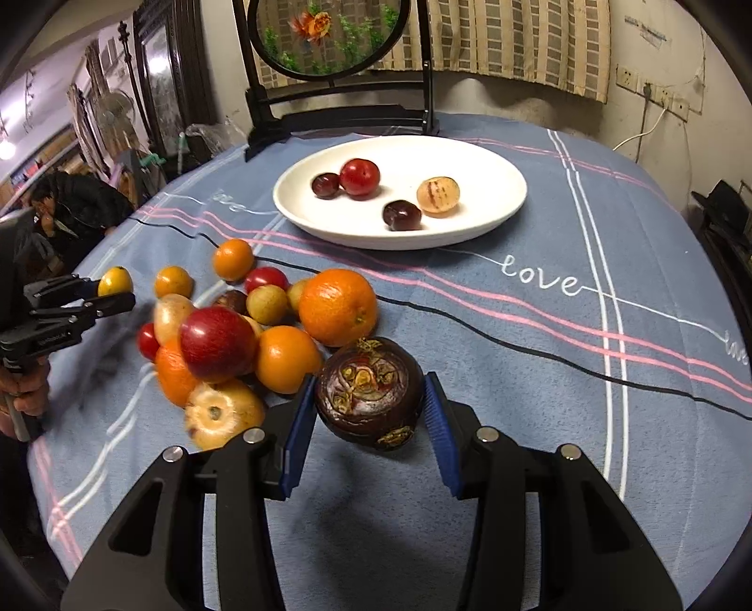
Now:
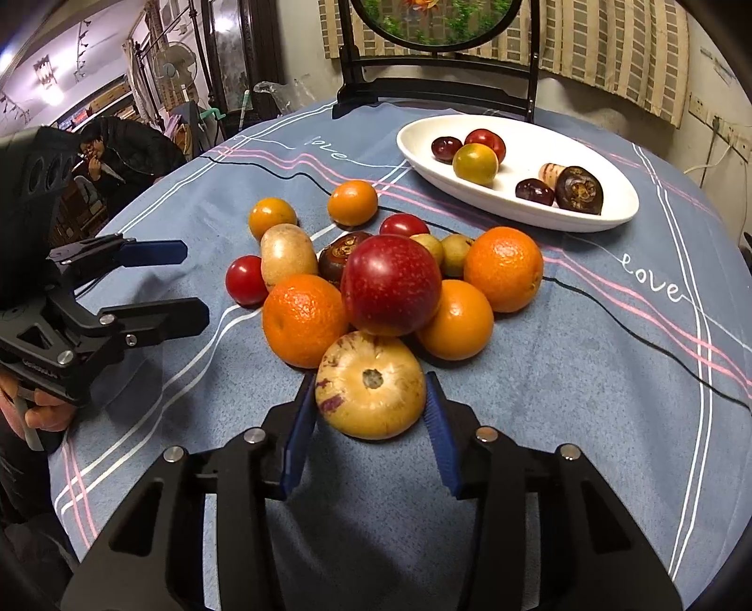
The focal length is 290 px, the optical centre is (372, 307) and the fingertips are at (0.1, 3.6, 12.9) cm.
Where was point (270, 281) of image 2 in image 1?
[161, 343]
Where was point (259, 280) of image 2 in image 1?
[156, 342]
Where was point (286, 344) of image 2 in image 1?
[169, 391]
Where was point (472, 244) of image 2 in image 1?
[304, 289]
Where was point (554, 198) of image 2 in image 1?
[421, 215]
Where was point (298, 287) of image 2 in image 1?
[170, 348]
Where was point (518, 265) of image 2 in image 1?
[333, 306]
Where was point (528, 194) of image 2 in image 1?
[393, 217]
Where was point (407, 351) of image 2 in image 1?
[244, 390]
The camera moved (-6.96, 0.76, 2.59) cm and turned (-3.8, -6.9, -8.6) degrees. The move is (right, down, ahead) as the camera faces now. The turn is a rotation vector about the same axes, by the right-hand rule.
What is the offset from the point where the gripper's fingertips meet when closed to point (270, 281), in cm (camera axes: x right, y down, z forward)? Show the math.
Match in image 1: (161, 343)
Lens distortion: too large to triangulate
Estimated depth ≈ 14.9 cm
Right of the camera ≈ -5.5 cm
Down from the camera ≈ -1.4 cm
Offset = (right, down, depth) - fingertips = (-5.5, -1.4, 14.9) - (0.1, 3.6, 12.9) = (-5.6, -5.0, 2.0) cm
Between the fingers? no
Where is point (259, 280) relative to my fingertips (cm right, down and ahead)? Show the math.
Match in image 1: (156, 342)
Lens distortion: too large to triangulate
Estimated depth ≈ 15.9 cm
Right of the camera ≈ -6.6 cm
Down from the camera ≈ -1.6 cm
Offset = (right, down, depth) - fingertips = (-6.6, -1.6, 15.9) - (0.1, 3.6, 12.9) = (-6.7, -5.2, 3.0) cm
Between the fingers? no
